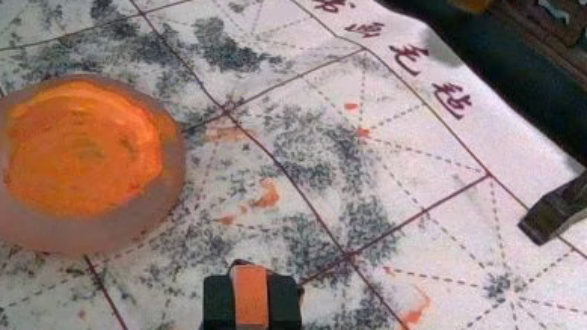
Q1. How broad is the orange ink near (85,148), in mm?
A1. Somewhere near 68 mm.

